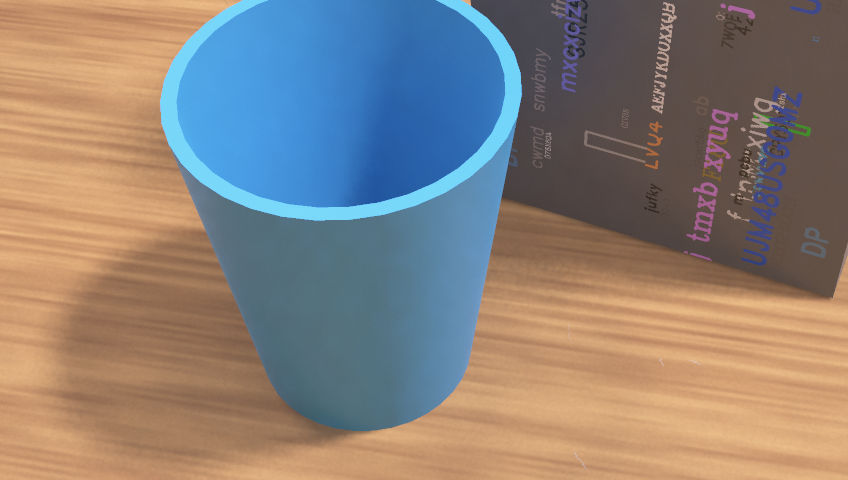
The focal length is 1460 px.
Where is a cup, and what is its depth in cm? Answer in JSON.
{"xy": [348, 138], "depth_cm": 31.2}
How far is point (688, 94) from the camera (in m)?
0.304
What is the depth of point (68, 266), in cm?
34.3
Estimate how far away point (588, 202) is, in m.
0.341
